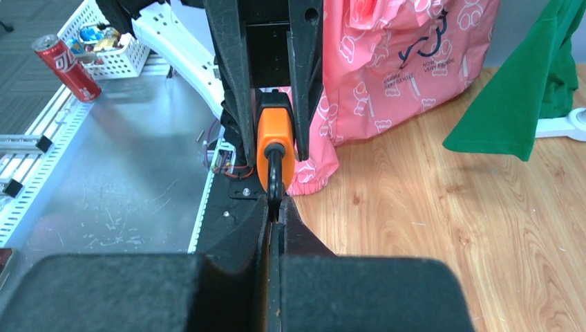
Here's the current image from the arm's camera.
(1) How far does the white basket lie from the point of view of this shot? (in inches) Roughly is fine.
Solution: The depth is 29 in.
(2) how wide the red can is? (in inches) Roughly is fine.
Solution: About 2 in.
